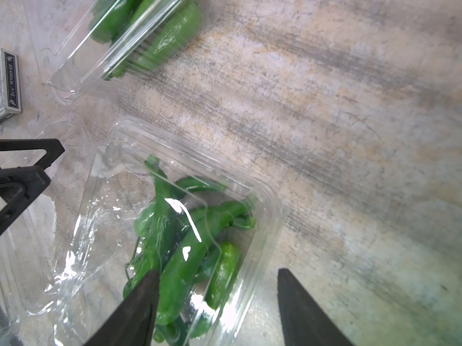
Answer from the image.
**In the approach direction, what's the distance between the fingertips and the thicker pepper at column 181, row 263 (cm)?**
3.0 centimetres

**Side of the thicker pepper at column 181, row 263 with respect to the end effector: left or right?**
Left

**Tell me which way, left or right, the TCP should go for the container at column 108, row 249.**
Left

